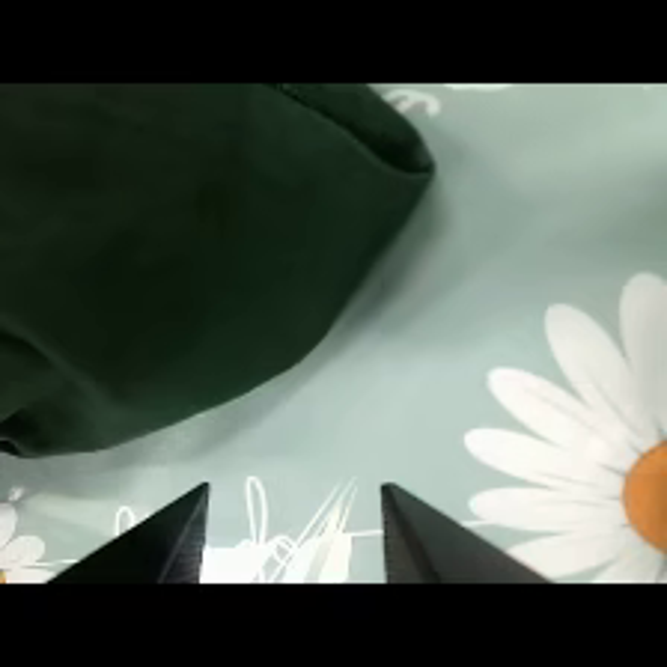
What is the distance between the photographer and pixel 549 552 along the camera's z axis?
0.668 feet

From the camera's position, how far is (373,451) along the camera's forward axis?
218 mm

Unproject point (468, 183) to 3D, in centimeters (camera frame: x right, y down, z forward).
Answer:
(4.4, -4.7, 16.9)

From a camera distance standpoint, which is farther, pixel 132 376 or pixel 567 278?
pixel 132 376

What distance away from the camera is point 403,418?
0.679ft

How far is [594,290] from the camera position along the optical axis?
0.17 m

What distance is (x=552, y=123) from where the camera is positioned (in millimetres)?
156

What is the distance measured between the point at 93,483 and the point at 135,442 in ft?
0.12

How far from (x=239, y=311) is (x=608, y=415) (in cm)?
10.8

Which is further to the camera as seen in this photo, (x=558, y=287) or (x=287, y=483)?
(x=287, y=483)

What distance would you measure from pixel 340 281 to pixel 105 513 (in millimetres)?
163

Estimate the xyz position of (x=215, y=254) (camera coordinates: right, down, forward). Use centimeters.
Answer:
(-2.2, -3.5, 20.4)

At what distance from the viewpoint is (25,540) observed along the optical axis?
32.3 centimetres

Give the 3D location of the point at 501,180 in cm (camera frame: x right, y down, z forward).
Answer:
(5.2, -4.6, 16.6)

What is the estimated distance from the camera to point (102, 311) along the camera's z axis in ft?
0.74

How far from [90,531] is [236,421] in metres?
0.11

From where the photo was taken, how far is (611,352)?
0.17m

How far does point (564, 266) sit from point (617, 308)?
16 mm

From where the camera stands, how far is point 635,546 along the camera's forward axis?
191mm

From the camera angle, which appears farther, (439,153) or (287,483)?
(287,483)

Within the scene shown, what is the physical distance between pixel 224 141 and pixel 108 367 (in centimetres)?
8.8
